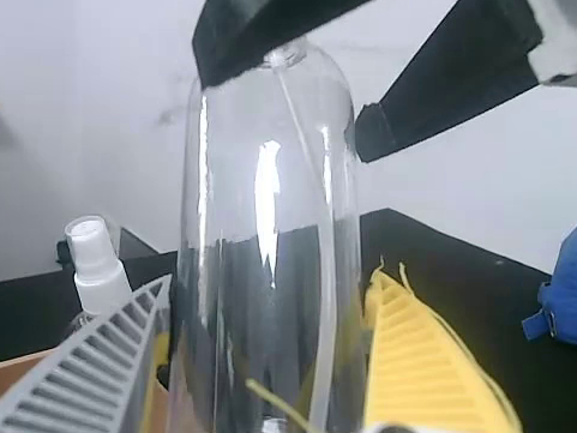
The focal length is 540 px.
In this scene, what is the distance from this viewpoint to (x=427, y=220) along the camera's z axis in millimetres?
864

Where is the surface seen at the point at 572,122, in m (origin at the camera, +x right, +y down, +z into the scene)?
(0.341, -0.114, 0.687)

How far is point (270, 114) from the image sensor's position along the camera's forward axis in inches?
4.59

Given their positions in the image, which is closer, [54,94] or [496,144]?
[496,144]

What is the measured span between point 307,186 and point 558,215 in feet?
2.263

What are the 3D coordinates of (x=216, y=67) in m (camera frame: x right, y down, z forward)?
(-0.014, -0.030, 0.108)

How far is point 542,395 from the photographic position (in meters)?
0.439

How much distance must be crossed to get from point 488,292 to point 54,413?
0.586m

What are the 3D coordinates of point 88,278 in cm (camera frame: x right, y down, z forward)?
(-7.8, 2.4, 20.9)

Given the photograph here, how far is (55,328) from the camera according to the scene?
1.405 ft

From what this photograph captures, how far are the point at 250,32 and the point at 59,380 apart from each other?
67 millimetres

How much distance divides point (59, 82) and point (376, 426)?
5.688ft

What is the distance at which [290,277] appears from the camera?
11.2 cm

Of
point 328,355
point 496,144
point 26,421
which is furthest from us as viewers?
point 496,144

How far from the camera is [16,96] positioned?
1.561m

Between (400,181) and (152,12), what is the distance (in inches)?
28.68

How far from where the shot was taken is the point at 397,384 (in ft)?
0.305

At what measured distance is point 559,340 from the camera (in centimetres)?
52.6

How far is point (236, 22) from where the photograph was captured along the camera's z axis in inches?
3.76

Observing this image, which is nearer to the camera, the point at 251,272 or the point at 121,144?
the point at 251,272

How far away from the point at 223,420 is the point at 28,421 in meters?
0.039

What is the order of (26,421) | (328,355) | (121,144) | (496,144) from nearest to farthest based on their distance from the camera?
(26,421), (328,355), (496,144), (121,144)

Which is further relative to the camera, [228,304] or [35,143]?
[35,143]
